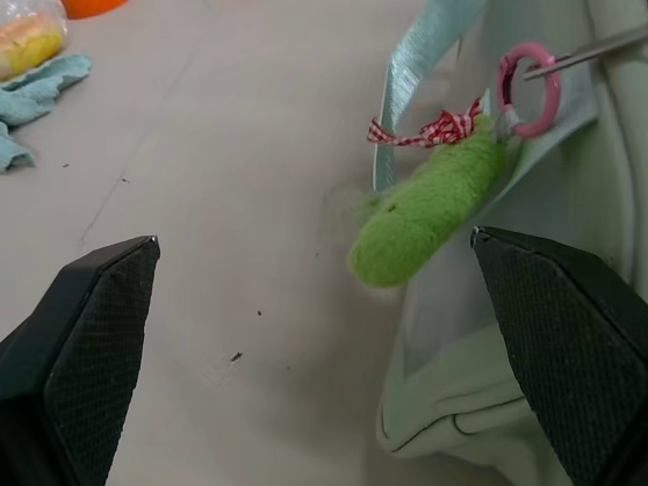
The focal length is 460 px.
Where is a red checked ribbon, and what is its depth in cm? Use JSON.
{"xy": [451, 129], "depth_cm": 12.3}
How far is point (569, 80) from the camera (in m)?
0.091
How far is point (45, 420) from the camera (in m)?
0.057
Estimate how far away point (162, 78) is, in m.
0.418
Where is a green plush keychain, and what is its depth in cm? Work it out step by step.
Pixel: (419, 214)
Opposite edges: (350, 262), (488, 115)
Apparent size = √((488 - 350)² + (262 - 115)²) = 202 px
Real size ≈ 5.2 cm
Distance = focal length · real size / apparent size = 460 · 5.2 / 202 = 11.8 cm
